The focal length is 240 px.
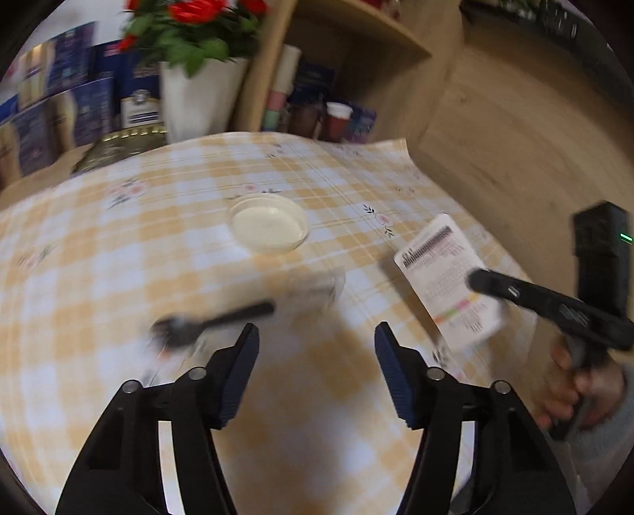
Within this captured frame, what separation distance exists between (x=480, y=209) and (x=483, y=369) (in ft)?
1.709

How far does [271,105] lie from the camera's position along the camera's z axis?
1.336 ft

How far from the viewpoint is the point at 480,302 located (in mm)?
166

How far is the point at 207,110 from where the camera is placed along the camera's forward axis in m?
0.338

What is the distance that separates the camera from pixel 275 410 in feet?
0.458

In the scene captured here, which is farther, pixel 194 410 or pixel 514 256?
pixel 514 256

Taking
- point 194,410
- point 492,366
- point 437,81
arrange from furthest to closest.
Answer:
point 437,81 → point 492,366 → point 194,410

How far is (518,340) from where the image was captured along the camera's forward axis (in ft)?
0.832

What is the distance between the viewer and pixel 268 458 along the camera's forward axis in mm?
115

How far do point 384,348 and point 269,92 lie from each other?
1.569ft

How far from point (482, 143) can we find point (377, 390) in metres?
0.682

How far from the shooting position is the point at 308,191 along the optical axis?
0.333 m

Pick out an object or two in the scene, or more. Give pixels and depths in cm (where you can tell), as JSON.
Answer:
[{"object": "clear crumpled wrapper", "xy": [317, 287]}, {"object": "black plastic fork", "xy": [210, 323], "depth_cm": 16.8}, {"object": "cream round lid", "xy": [270, 228], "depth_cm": 25.7}]

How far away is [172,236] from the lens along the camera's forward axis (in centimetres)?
21.1

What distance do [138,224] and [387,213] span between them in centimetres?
33.7

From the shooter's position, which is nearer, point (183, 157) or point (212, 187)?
point (212, 187)

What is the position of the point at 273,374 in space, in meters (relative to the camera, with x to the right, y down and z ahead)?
(-0.029, 0.078, 0.157)

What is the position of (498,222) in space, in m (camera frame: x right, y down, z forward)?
(0.500, -0.112, 0.520)
